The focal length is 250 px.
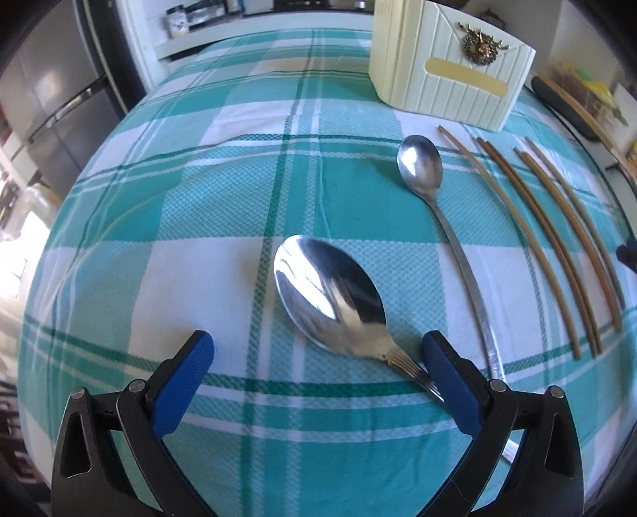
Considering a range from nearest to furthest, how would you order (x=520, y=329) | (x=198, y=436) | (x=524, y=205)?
(x=198, y=436) < (x=520, y=329) < (x=524, y=205)

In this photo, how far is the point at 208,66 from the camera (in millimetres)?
310

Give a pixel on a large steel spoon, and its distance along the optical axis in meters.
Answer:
(331,294), 0.118 meters

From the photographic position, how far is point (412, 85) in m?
0.177

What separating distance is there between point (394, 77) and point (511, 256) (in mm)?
190

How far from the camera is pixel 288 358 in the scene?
4.33 inches

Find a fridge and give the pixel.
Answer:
(52, 103)

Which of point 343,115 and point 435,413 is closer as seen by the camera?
point 435,413

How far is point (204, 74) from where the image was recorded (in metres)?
0.286

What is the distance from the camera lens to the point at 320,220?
14.4 cm

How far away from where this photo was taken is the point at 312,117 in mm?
196

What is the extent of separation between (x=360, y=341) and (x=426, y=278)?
0.172 feet

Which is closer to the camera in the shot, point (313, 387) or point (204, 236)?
point (313, 387)

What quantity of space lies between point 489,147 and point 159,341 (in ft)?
1.037

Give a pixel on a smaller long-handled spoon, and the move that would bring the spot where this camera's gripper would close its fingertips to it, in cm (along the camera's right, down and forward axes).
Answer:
[422, 167], offset (7.1, -9.8, 1.3)

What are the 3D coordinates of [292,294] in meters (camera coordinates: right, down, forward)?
(-0.012, 0.015, 0.117)

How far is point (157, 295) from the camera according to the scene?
4.87 inches

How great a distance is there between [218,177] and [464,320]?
183mm

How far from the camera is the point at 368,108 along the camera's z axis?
20.7cm

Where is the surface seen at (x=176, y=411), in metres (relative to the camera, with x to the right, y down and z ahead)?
(-0.051, 0.054, 0.067)

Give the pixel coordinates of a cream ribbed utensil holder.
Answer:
(450, 68)
